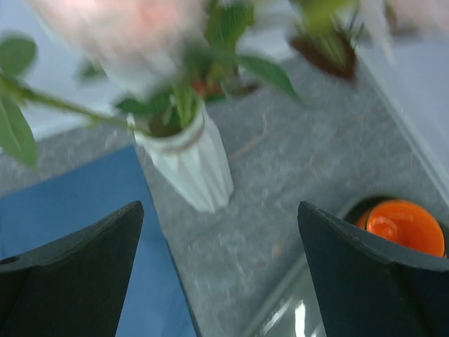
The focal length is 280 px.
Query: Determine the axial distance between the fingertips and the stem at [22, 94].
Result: 0.031 m
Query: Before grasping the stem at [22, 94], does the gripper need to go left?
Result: yep
